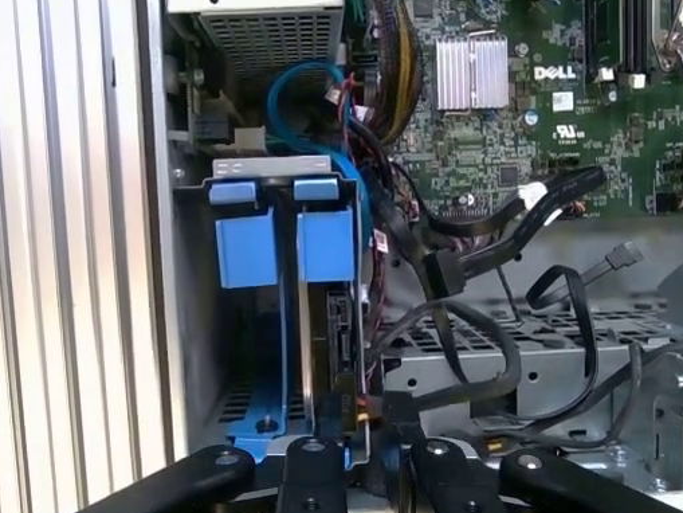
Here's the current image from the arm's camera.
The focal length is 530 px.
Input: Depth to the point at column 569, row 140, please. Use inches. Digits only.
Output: 13.3
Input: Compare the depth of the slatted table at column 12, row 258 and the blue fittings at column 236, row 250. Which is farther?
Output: slatted table
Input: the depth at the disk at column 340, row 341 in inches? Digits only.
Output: 8.2
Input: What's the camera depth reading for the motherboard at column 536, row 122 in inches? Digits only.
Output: 12.9
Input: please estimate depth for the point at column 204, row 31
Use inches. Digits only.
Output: 7.8
